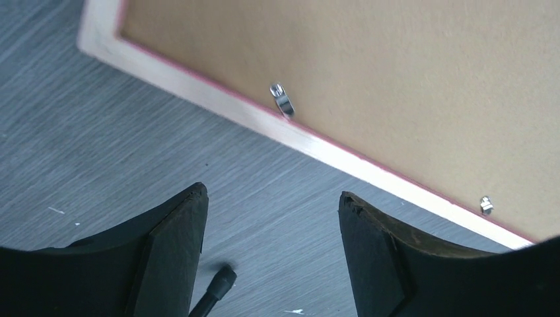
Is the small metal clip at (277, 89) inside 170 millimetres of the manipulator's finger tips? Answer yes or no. yes
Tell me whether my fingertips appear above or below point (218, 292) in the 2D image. above
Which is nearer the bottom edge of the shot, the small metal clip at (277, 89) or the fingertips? the fingertips
